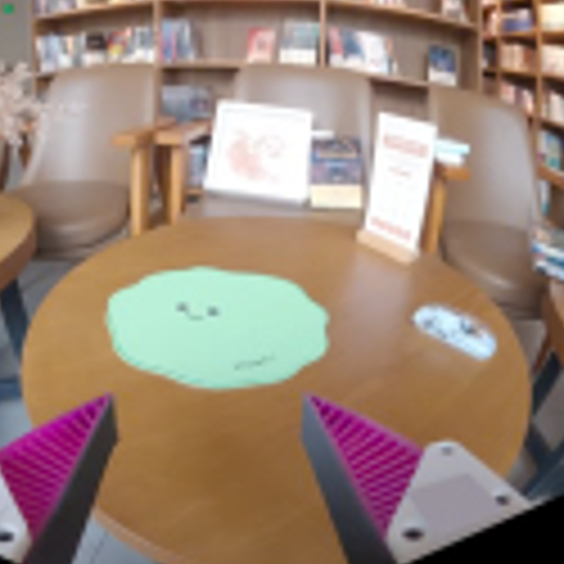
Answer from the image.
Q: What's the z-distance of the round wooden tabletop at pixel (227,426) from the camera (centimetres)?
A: 31.2 cm.
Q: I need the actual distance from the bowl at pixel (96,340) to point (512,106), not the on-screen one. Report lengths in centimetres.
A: Bowl not found.
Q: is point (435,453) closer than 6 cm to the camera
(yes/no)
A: No.
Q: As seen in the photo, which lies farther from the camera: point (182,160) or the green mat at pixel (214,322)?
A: Point (182,160).
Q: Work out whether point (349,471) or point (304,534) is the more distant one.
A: Point (304,534).
